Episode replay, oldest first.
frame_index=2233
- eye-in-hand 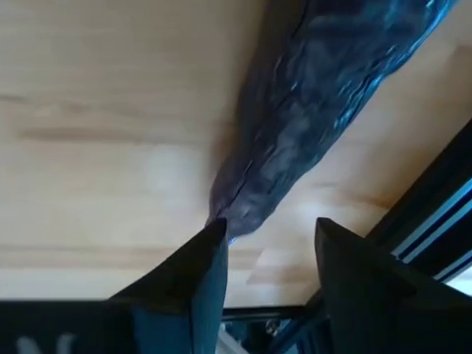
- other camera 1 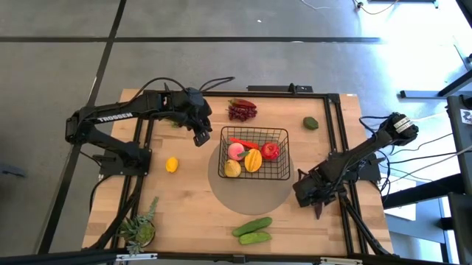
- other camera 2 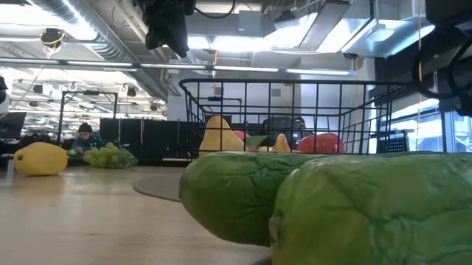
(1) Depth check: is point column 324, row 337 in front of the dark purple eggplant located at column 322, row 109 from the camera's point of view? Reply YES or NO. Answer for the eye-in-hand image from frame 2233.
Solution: NO
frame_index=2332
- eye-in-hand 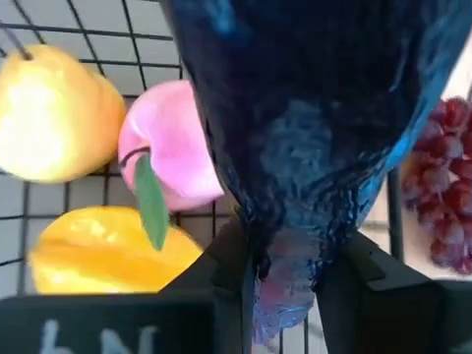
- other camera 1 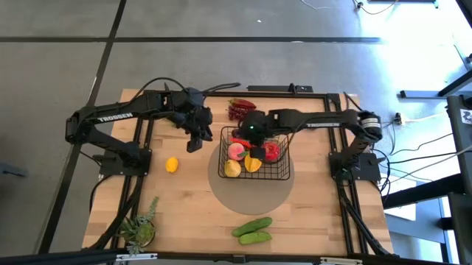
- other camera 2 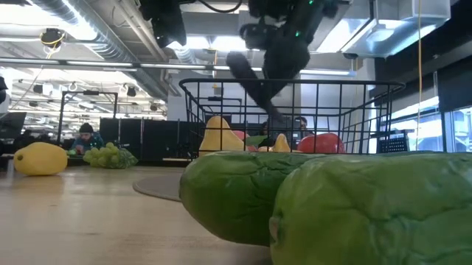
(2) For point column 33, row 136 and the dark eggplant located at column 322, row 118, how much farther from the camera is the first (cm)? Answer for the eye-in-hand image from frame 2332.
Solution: Roughly 11.3 cm.
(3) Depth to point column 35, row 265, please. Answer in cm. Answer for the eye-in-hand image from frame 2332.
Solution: The camera is 16.7 cm from point column 35, row 265.
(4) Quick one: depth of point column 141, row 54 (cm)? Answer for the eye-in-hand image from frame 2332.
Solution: Around 23.7 cm.
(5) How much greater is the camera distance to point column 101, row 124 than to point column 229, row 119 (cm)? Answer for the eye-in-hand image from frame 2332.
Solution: Point column 101, row 124 is farther by 12.8 cm.
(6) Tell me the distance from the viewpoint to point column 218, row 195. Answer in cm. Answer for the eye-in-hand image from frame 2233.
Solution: Depth: 13.5 cm.
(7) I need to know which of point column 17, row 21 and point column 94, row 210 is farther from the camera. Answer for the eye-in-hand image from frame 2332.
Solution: Point column 17, row 21.
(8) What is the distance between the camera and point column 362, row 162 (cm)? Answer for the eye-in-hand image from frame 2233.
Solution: That's 15.1 cm.
